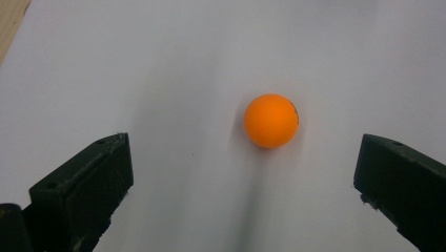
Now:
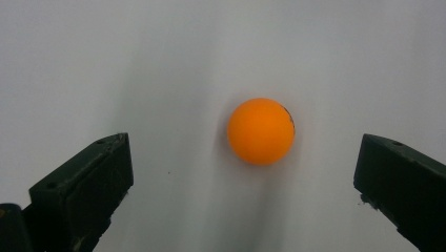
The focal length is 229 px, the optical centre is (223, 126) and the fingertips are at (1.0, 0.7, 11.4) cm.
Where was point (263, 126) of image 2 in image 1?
[272, 116]
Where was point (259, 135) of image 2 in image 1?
[268, 124]
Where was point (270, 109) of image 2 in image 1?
[278, 103]
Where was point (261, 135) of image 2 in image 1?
[270, 124]
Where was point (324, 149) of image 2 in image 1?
[326, 141]
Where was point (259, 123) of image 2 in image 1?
[269, 113]
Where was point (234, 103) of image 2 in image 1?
[248, 101]
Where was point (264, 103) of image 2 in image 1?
[273, 98]
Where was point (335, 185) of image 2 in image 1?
[335, 174]
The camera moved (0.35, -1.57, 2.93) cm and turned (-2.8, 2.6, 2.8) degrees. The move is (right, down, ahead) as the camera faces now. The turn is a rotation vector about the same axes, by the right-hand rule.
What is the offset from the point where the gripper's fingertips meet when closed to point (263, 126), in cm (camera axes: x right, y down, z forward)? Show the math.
In image 1: (272, 116)
Lens distortion: small
With the camera's turn undone = (272, 116) rotated by (2.8, -2.6, -2.8) degrees = (261, 103)
Parallax in y = 103 - 126 = -23 px
Pixels from centre = 103 - 126 = -23 px
Depth = (focal length × move down - pixels from centre × move ahead) / parallax = (229 × (-1.57) - (-23) × 2.93) / (-23) = (-359.53 - (-67.39)) / (-23) = -292.14 / (-23) = 12.7 cm
Right of the camera = (x - centre x) × depth / focal length = (263 - 223) × 12.7 / 229 = 2.2 cm
Down from the camera = (y - centre y) × depth / focal length = (126 - 126) × 12.7 / 229 = 0.0 cm
Offset = (right, down, depth) - fingertips = (2.2, 0.0, 12.7) - (1.0, 0.7, 11.4) = (1.2, -0.7, 1.3) cm
Between the fingers? no
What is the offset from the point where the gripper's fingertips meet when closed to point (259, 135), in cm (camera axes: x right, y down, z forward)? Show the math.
In image 1: (268, 124)
Lens distortion: small
With the camera's turn undone = (268, 124) rotated by (2.8, -2.6, -2.8) degrees = (257, 111)
Parallax in y = 111 - 135 = -24 px
Pixels from centre = 111 - 126 = -15 px
Depth = (focal length × move down - pixels from centre × move ahead) / parallax = (229 × (-1.57) - (-15) × 2.93) / (-24) = (-359.53 - (-43.95)) / (-24) = -315.58 / (-24) = 13.1 cm
Right of the camera = (x - centre x) × depth / focal length = (259 - 223) × 13.1 / 229 = 2.1 cm
Down from the camera = (y - centre y) × depth / focal length = (135 - 126) × 13.1 / 229 = 0.5 cm
Offset = (right, down, depth) - fingertips = (2.1, 0.5, 13.1) - (1.0, 0.7, 11.4) = (1.1, -0.2, 1.7) cm
Between the fingers? no
